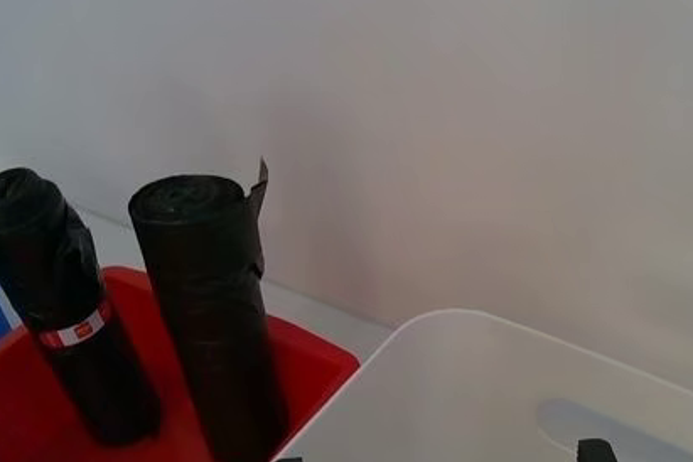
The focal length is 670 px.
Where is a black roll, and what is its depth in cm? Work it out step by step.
Position in the image: (34, 241)
Endpoints: (30, 329), (103, 286)
Span in pixels = sqrt((103 - 30)^2 + (329 - 286)^2) = 85 px
Real span ≈ 3.8 cm
Depth = focal length * real span / span in pixels = 670 * 3.8 / 85 = 30.0 cm
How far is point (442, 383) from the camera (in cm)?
30.9
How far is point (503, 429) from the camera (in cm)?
31.3
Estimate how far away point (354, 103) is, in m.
0.35
